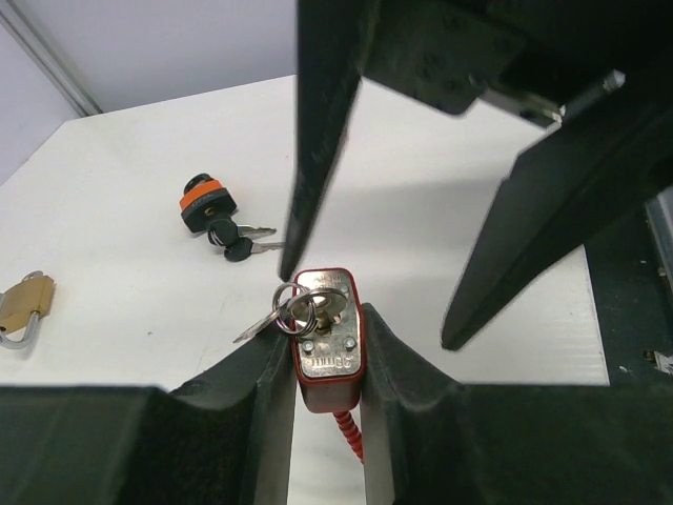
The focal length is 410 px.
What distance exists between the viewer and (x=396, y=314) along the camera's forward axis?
0.826 feet

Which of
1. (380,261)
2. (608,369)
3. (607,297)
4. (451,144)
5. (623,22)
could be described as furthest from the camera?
(451,144)

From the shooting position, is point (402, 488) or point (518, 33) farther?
point (518, 33)

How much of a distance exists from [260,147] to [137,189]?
0.481 feet

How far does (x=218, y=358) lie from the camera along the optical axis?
0.891ft

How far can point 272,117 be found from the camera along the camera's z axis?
17.87 inches

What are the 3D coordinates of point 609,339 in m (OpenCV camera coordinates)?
(0.147, 0.044, 0.221)

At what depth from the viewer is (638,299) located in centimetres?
23.0

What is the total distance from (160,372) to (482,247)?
235 mm

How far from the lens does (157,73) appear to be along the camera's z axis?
0.612 metres

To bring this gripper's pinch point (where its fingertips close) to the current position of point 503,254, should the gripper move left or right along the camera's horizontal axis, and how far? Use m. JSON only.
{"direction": "right", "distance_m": 0.052}

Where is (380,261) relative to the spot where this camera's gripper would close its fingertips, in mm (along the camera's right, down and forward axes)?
(32, -16, 133)

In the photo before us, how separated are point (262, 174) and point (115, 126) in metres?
0.325

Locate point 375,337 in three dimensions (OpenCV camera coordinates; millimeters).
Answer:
(10, 21, 108)

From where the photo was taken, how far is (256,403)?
65mm

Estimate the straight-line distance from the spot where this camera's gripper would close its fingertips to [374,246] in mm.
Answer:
148

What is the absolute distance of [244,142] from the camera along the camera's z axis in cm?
43.9

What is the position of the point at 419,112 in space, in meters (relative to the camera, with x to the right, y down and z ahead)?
(0.074, -0.136, 0.379)

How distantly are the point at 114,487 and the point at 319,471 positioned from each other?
19.9 cm

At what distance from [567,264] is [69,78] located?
0.748 metres

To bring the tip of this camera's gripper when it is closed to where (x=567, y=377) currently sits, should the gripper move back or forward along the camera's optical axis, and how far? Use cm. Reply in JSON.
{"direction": "forward", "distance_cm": 5.2}

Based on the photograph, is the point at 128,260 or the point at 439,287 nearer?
the point at 439,287

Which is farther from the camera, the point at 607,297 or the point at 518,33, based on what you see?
the point at 607,297

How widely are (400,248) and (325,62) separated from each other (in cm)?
20.0

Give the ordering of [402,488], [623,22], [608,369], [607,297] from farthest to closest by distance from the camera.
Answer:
[607,297] > [608,369] > [623,22] > [402,488]

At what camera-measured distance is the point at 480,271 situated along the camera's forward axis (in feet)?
0.428

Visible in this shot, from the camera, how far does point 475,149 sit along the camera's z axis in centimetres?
32.3
